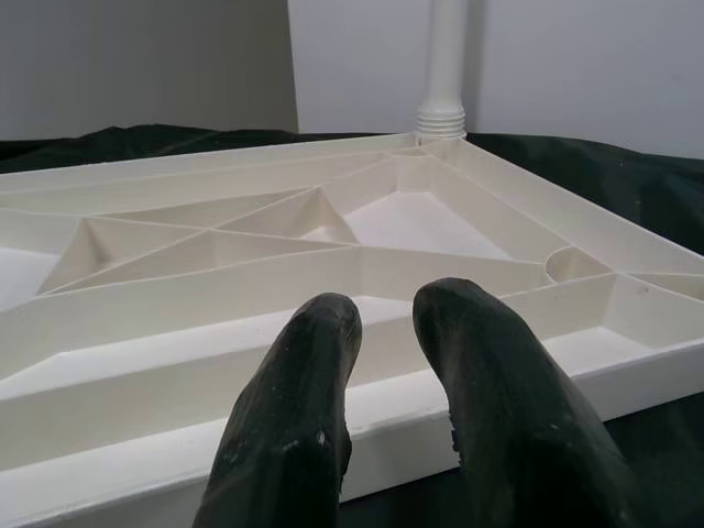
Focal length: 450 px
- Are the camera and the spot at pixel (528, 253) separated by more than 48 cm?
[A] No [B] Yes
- A
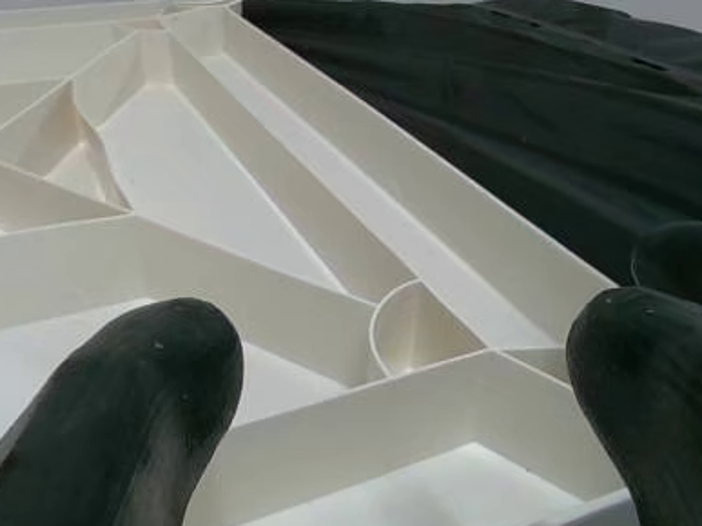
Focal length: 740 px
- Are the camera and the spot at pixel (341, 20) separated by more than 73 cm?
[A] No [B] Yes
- A
